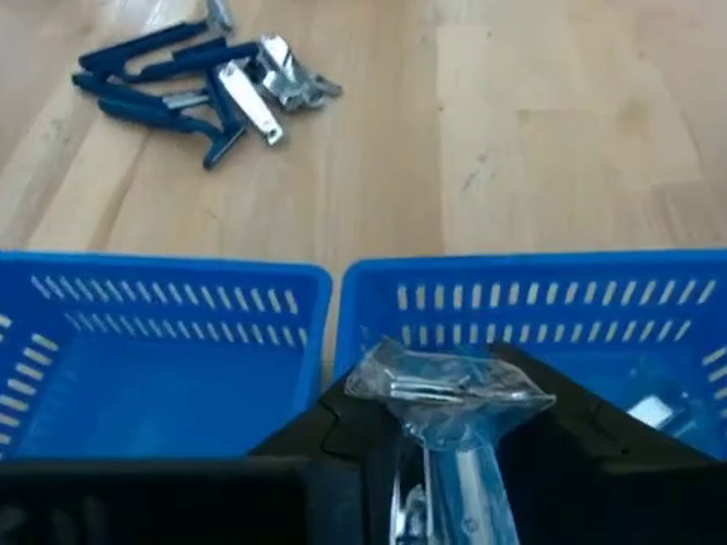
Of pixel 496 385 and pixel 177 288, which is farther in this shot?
pixel 177 288

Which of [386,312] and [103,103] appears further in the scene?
[103,103]

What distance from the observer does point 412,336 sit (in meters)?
0.204

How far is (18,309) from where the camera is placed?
21.9 centimetres

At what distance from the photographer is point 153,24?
40.6cm

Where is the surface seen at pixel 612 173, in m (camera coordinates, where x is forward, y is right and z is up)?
(0.260, 0.137, 0.054)

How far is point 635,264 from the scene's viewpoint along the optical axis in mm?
166

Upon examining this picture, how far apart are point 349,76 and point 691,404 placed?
277 mm

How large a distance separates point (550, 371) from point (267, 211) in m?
0.218

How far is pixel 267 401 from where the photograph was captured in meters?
0.213

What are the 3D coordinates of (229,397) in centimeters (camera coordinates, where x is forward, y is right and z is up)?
(21.7, -5.8, -5.5)

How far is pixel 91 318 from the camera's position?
0.231 m

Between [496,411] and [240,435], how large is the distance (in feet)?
0.502

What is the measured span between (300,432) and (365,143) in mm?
253

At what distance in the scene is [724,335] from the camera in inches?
6.84

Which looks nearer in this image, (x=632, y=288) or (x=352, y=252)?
(x=632, y=288)

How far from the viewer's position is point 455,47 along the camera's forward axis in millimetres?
339
